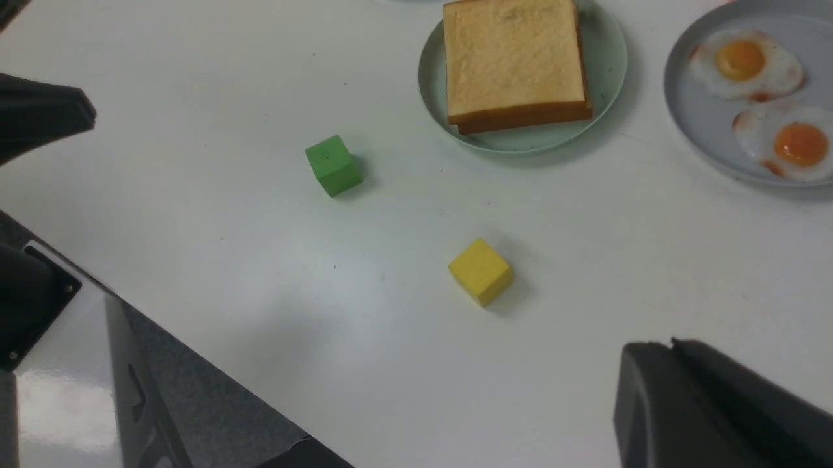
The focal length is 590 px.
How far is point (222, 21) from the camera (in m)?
0.660
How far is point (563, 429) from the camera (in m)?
0.431
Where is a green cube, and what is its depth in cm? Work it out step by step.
Pixel: (332, 165)
Opposite edges: (322, 141), (347, 190)
Span in pixels = √((347 − 322)² + (190 − 141)²) = 55 px
Real span ≈ 4.9 cm
Distance from the camera = focal length × real span ÷ span in pixels = 590 × 4.9 ÷ 55 = 52.6 cm
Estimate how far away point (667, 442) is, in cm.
8.2
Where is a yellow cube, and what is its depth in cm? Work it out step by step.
Pixel: (480, 271)
Opposite edges: (463, 251), (501, 292)
Span in pixels = √((501 − 463)² + (292 − 251)²) = 56 px
Real span ≈ 4.5 cm
Distance from the camera = focal length × real span ÷ span in pixels = 590 × 4.5 ÷ 56 = 47.4 cm
